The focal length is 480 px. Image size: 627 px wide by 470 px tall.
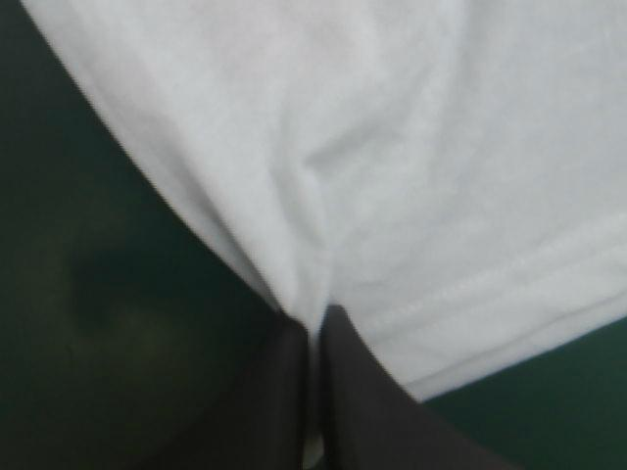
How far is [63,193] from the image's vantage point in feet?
0.32

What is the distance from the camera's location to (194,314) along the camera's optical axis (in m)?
0.11

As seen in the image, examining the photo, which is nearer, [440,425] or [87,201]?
[440,425]

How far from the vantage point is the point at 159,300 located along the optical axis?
10.5 centimetres

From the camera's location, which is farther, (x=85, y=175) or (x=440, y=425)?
(x=85, y=175)

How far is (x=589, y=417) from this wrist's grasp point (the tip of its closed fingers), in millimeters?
70

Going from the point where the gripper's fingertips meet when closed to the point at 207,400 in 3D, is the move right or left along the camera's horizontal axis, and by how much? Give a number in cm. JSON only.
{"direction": "left", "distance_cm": 2.5}

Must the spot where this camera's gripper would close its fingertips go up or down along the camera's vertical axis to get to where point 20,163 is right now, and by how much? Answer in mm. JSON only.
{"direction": "up", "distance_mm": 41}

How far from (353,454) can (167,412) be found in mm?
65

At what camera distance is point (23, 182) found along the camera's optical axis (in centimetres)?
9.7

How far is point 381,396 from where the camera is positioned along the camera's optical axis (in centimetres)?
7.7

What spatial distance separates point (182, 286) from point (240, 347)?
0.02 metres

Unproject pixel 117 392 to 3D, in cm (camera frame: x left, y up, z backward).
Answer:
(4.2, -4.0, -10.8)

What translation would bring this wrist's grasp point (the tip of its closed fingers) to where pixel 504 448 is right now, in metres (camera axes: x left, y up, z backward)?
(-0.047, -0.028, -0.002)

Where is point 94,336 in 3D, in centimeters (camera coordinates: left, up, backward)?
(4.6, -2.7, -10.4)

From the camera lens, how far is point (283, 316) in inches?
4.17

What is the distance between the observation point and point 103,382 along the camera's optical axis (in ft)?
0.35

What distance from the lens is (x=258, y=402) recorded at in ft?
0.25

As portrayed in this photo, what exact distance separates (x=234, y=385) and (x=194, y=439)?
0.053 ft

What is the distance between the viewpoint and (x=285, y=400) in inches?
3.01

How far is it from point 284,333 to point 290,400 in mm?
21

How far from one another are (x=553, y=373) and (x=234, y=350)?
76mm

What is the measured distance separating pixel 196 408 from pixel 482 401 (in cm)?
6.8

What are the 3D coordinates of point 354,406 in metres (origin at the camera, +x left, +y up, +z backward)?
(-0.007, -0.030, -0.074)
